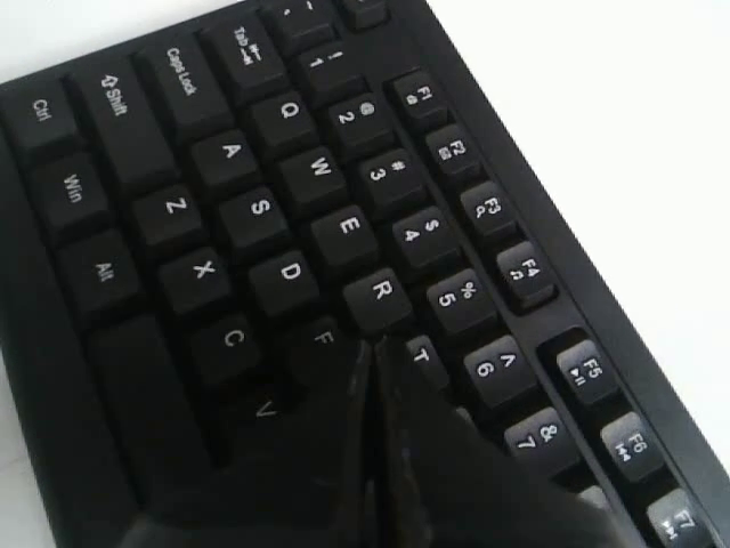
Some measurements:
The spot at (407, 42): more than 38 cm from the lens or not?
No.
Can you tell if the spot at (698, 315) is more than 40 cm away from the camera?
No.
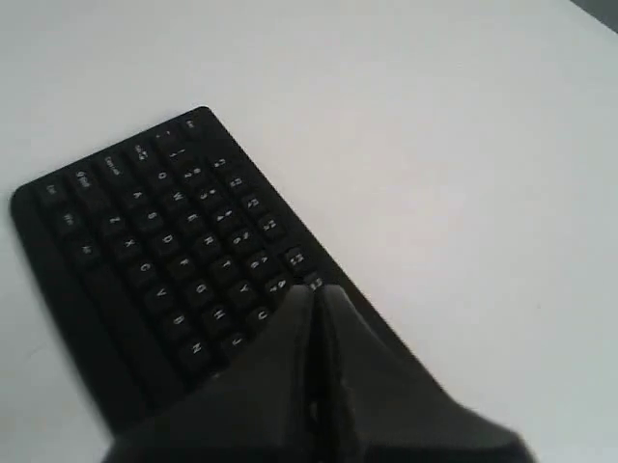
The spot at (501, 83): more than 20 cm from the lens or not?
Yes.
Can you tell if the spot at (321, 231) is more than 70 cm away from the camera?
No.
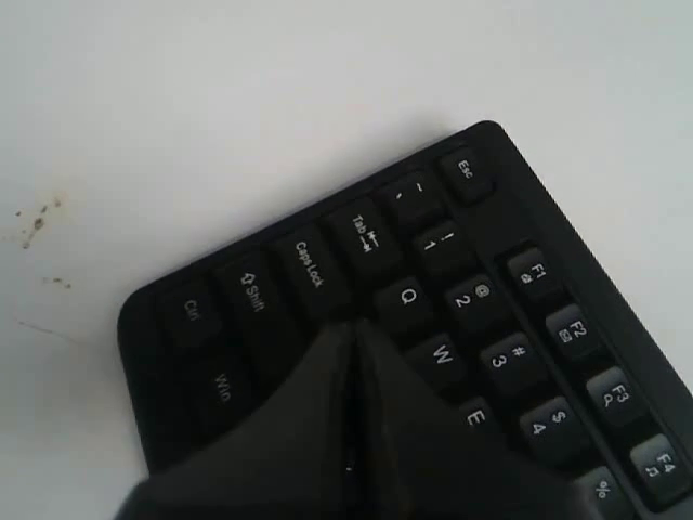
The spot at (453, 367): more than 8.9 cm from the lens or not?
Yes.
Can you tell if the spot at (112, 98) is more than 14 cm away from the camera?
Yes.
